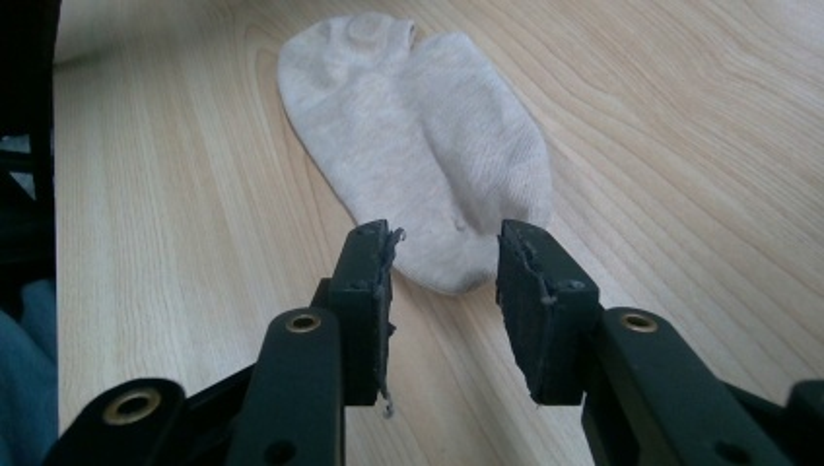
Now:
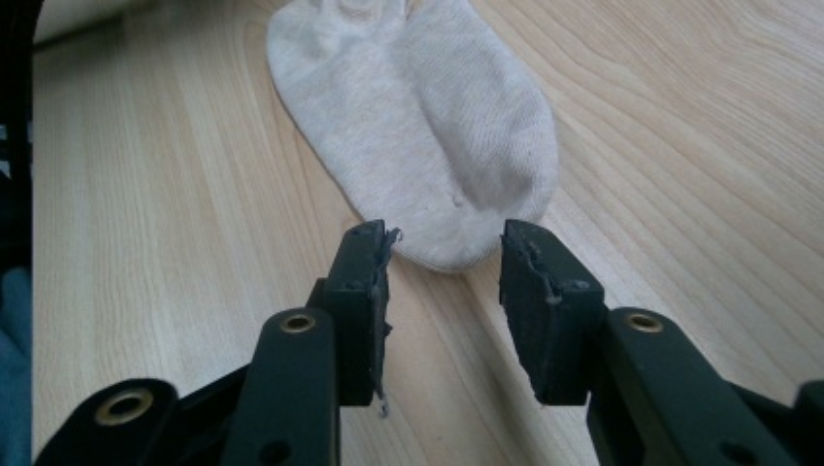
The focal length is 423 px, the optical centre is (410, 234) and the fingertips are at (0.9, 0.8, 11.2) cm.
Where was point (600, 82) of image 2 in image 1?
[593, 112]
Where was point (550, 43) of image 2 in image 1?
[546, 74]
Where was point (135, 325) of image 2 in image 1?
[155, 341]
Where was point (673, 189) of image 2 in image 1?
[660, 215]
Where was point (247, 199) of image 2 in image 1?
[261, 221]
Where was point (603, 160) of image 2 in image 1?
[595, 186]
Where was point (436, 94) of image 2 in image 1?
[439, 124]
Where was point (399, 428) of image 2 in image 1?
[404, 437]
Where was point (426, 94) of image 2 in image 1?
[430, 124]
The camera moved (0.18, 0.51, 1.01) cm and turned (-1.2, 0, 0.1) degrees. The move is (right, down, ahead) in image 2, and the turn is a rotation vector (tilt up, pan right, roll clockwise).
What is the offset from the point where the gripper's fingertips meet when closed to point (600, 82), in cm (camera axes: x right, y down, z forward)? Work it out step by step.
Same point in image 1: (593, 112)
Lens distortion: small
With the camera's turn undone = (593, 112) rotated by (1.2, 0, -0.1) degrees = (594, 102)
Shift in y = 102 - 82 = 20 px
Pixels from centre = 102 - 234 = -132 px
Depth = (focal length · move down - pixels from centre · move ahead) / shift = (423 · 0.51 - (-132) · 1.01) / 20 = (215.73 - (-133.32)) / 20 = 349.05 / 20 = 17.5 cm
Right of the camera = (x - centre x) · depth / focal length = (600 - 410) · 17.5 / 423 = 7.9 cm
Down from the camera = (y - centre y) · depth / focal length = (82 - 234) · 17.5 / 423 = -6.3 cm
Offset = (right, down, depth) - fingertips = (7.9, -6.3, 17.5) - (0.9, 0.8, 11.2) = (7.0, -7.1, 6.3) cm
Is that point where the fingertips would close? no
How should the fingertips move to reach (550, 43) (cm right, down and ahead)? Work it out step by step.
Same point in image 1: (546, 74)
Lens distortion: small
With the camera's turn undone = (546, 74) rotated by (1.2, 0, -0.1) degrees = (547, 64)
Shift in y = 64 - 43 = 21 px
Pixels from centre = 64 - 234 = -170 px
Depth = (focal length · move down - pixels from centre · move ahead) / shift = (423 · 0.51 - (-170) · 1.01) / 21 = (215.73 - (-171.7)) / 21 = 387.43 / 21 = 18.4 cm
Right of the camera = (x - centre x) · depth / focal length = (550 - 410) · 18.4 / 423 = 6.1 cm
Down from the camera = (y - centre y) · depth / focal length = (43 - 234) · 18.4 / 423 = -8.3 cm
Offset = (right, down, depth) - fingertips = (6.1, -8.3, 18.4) - (0.9, 0.8, 11.2) = (5.2, -9.1, 7.2) cm
Is that point where the fingertips would close? no
